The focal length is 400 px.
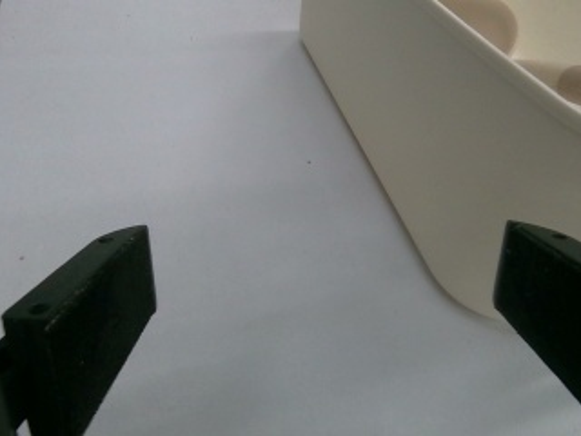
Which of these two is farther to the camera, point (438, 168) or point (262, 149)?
point (262, 149)

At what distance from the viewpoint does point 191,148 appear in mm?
209

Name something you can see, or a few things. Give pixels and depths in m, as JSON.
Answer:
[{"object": "tub", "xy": [445, 153], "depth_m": 0.148}]

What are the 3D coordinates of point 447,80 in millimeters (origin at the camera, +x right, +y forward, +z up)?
(55, 137, 48)

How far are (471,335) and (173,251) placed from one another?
0.416 ft

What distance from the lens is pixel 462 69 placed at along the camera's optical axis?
129mm

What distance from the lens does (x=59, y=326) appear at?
0.196ft

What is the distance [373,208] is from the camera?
7.77 inches

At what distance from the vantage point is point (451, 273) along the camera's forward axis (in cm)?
16.0

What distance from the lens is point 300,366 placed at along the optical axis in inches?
5.60

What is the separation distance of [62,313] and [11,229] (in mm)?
131

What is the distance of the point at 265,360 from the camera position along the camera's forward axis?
0.465 ft

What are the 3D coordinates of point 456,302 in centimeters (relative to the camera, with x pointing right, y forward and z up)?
(7.0, 16.8, -3.6)

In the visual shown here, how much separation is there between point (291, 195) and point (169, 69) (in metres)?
0.129

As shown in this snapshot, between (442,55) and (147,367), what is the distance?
149mm

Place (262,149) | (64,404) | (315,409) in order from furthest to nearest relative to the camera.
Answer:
(262,149)
(315,409)
(64,404)

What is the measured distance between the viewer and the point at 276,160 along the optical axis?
21.1cm
